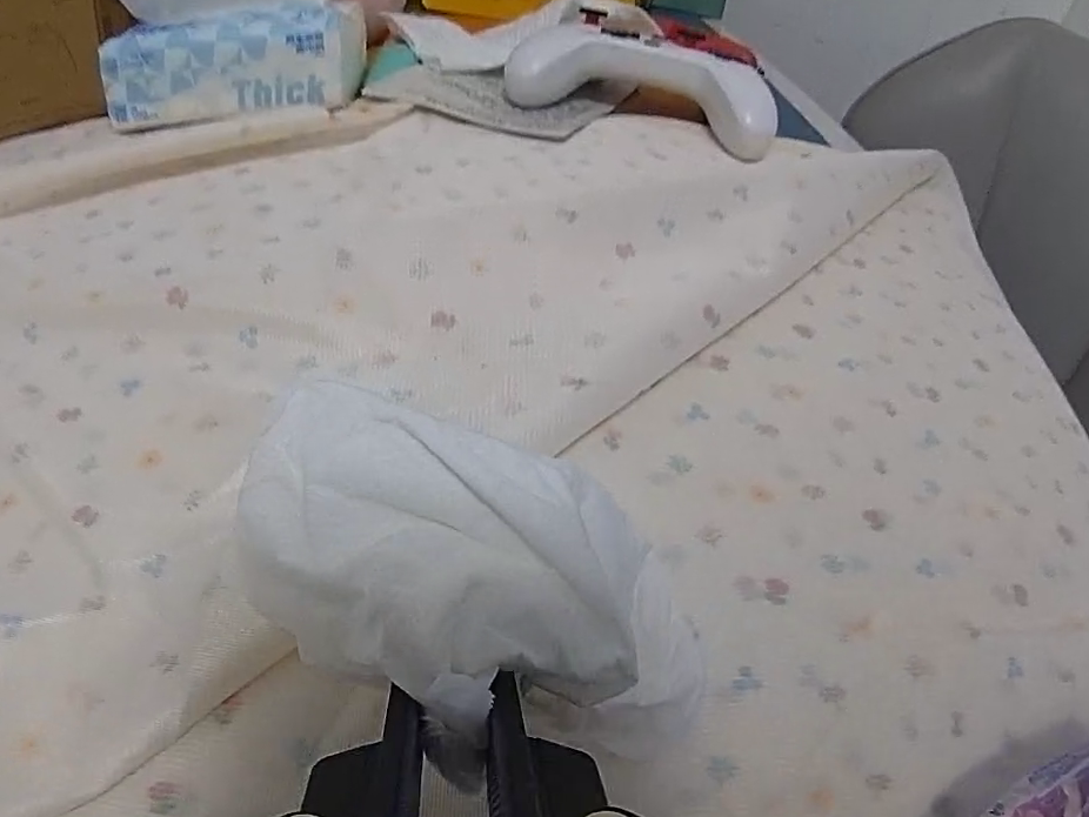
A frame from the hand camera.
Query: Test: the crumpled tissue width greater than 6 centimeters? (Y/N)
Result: N
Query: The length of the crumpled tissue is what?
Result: 9.3 centimeters
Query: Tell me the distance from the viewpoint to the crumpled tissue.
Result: 11.5 centimeters
